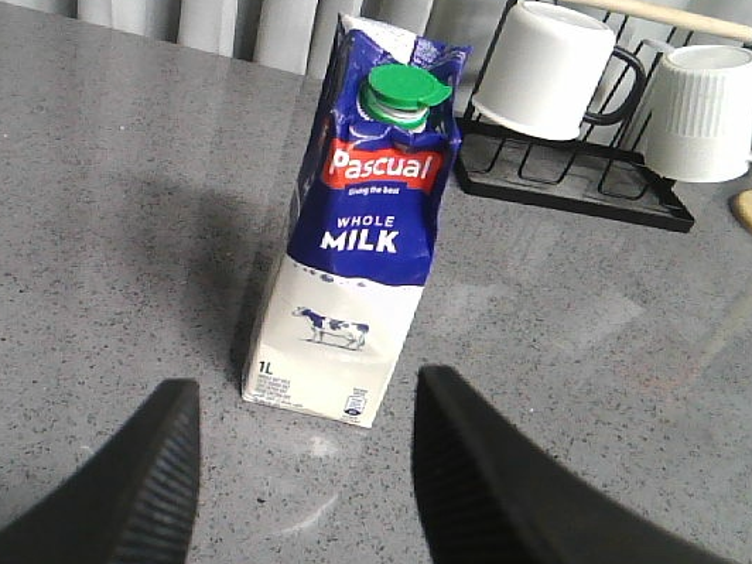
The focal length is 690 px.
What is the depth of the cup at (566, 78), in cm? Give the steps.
Actual span ~ 13.1 cm
Opposite edges: (494, 51), (635, 104)
Span in the image = sqrt((635 - 494)**2 + (104 - 51)**2) = 151 px
Distance = focal length * actual span / span in the image = 690 * 13.1 / 151 = 59.9 cm
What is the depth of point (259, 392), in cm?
37.7
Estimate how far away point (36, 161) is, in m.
0.518
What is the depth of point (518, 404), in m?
0.433
